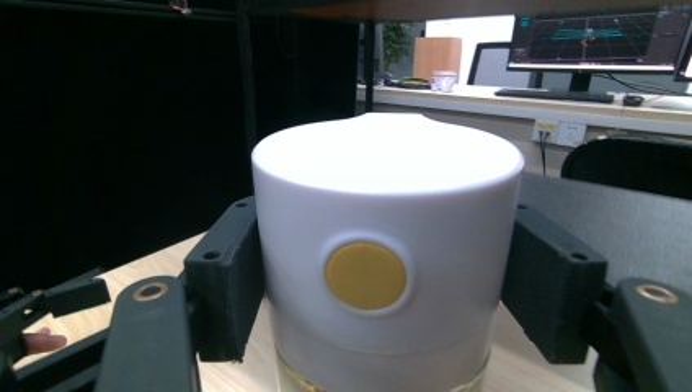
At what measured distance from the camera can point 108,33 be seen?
3.396 ft

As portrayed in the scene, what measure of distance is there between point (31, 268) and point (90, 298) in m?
0.956

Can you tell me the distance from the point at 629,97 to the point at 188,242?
1646mm

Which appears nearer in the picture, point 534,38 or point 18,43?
point 18,43

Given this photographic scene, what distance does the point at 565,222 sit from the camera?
318 millimetres

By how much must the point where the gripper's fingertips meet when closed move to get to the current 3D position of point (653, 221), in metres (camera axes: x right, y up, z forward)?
(0.268, -0.016, 0.204)

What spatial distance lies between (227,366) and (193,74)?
1195 millimetres

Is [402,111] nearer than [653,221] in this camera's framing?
No

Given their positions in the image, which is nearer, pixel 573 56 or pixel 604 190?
pixel 604 190

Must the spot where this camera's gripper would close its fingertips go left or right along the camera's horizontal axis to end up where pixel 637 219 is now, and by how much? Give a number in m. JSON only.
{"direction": "right", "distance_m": 0.255}

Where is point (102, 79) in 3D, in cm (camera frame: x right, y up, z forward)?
(-71.9, 34.5, 104.3)

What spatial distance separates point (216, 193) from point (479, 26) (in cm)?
311.6

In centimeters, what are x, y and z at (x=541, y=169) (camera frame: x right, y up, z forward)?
(78.0, 10.7, 141.0)

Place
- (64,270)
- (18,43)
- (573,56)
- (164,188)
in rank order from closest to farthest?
1. (18,43)
2. (64,270)
3. (164,188)
4. (573,56)

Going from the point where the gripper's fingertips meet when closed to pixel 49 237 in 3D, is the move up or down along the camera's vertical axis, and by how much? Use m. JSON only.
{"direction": "down", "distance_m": 0.114}

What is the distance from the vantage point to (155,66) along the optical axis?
117.5cm

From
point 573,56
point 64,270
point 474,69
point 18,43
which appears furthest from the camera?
point 474,69

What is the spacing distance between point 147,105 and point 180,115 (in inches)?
4.84

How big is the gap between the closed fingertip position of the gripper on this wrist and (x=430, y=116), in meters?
1.636

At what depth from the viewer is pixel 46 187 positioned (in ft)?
3.238

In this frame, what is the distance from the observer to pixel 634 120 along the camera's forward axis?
3.873 ft

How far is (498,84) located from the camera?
219.3cm

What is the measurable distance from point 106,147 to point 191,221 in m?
0.410

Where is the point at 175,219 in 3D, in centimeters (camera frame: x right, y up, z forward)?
(-63.9, -9.0, 133.4)

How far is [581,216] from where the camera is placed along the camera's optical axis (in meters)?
0.327

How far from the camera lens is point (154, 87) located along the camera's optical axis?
118.5cm

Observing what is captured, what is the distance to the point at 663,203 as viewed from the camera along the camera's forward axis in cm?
34.5
